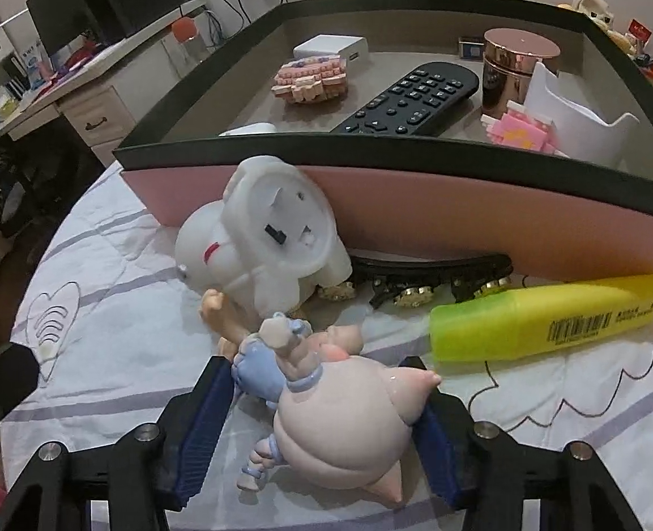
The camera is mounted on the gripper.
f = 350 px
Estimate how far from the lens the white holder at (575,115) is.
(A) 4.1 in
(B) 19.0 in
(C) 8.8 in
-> A
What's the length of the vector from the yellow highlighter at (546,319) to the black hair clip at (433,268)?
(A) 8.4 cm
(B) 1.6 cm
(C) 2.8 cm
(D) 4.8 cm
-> D
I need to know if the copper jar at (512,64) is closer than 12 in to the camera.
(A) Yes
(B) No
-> A
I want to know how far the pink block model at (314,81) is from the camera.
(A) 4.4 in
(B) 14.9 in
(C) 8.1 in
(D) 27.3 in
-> C
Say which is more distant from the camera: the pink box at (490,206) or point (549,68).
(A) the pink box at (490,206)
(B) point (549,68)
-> B
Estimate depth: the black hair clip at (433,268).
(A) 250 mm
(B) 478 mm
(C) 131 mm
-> C
